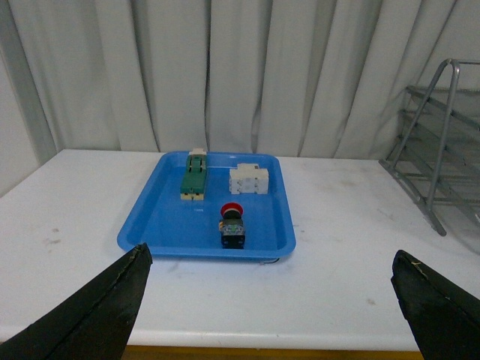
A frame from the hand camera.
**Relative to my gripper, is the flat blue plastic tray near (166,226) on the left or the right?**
left

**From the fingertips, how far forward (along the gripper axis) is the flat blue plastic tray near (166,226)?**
0.325 m

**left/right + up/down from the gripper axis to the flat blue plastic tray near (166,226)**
left 0.132 m, then down 0.244 m

